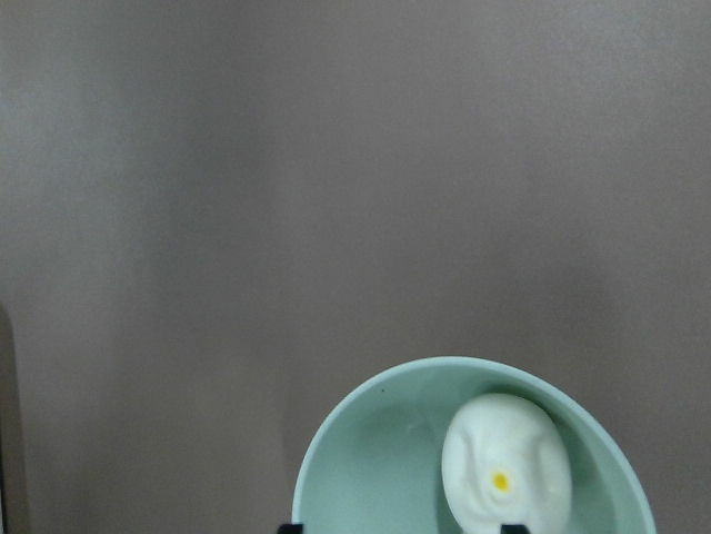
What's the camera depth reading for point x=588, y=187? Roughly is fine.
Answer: 251 millimeters or so.
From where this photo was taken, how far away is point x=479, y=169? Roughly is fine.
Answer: The depth is 269 millimeters.
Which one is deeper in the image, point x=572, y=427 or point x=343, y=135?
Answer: Point x=343, y=135 is more distant.
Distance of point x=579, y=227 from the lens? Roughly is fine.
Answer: Maybe 250 millimeters.
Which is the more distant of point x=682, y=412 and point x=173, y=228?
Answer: Point x=173, y=228 is farther.
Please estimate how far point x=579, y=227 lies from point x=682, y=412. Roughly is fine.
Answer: 94 millimeters
